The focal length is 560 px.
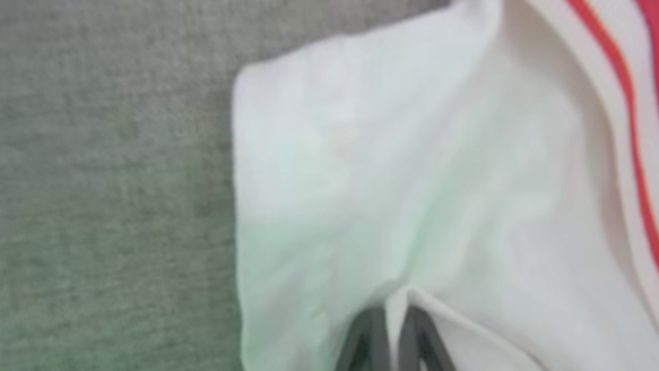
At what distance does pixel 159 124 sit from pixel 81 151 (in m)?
0.013

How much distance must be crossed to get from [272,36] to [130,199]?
38 mm

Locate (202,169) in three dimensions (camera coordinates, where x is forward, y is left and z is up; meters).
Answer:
(0.100, 0.022, 0.002)

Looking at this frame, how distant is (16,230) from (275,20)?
5.6 cm

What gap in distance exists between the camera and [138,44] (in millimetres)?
100

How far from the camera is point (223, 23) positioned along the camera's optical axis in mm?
104

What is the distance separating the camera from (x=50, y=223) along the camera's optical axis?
0.310ft

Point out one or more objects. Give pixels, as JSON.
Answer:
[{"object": "white sleeve", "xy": [409, 188]}]

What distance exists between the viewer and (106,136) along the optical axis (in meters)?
0.097

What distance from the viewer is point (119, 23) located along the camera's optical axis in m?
0.100

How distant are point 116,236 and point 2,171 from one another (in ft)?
0.065

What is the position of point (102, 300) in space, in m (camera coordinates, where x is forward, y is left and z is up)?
(0.095, 0.038, -0.019)

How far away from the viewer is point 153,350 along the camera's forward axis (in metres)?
0.096

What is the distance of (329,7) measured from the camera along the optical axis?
4.24 inches

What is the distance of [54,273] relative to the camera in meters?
0.094
